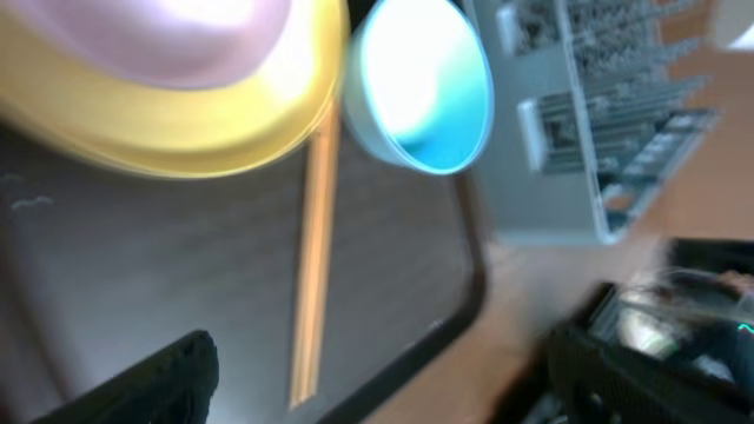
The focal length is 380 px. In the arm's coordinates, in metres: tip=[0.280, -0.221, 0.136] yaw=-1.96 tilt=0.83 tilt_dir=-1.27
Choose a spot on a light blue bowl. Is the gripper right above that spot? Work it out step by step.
Light blue bowl: pixel (417, 88)
Where the gripper would land: (206, 280)
Gap right in the picture ≈ 0.150 m
Gap up in the picture ≈ 0.138 m
Picture right, in the arm's axes = (cos(yaw), sin(yaw)) = (cos(-1.96), sin(-1.96)) = (-0.379, -0.925)
Picture up, in the arm's axes = (-sin(yaw), cos(yaw)) = (0.925, -0.379)
Move = gap right × picture right + gap up × picture up = 0.150 × (-0.379, -0.925) + 0.138 × (0.925, -0.379) = (0.071, -0.191) m
Target = tip + move = (0.280, -0.221) + (0.071, -0.191) = (0.351, -0.412) m
Distance to move = √(0.071² + (-0.191)²) = 0.204 m
Lined up (within 0.02 m)? 0.204 ≥ 0.02, so no
